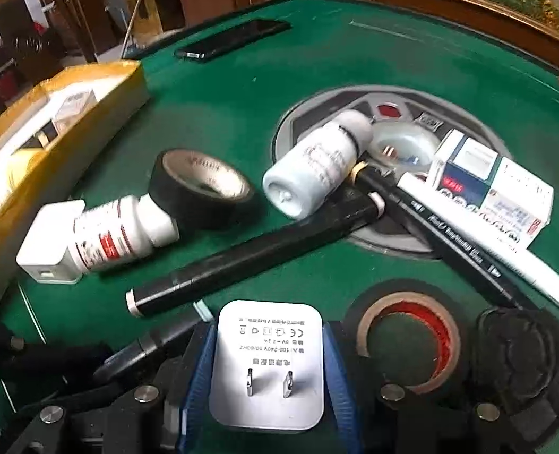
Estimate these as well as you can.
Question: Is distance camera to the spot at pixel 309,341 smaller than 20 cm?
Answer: yes

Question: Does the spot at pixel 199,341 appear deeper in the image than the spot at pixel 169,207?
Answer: no

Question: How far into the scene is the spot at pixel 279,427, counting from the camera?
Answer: approximately 9.7 cm

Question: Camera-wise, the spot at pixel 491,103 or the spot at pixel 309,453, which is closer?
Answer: the spot at pixel 309,453

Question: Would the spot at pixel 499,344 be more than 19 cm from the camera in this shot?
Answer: no

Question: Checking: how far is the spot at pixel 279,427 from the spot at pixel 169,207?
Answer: approximately 11.4 cm

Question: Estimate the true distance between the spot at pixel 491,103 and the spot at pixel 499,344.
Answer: approximately 27.4 cm

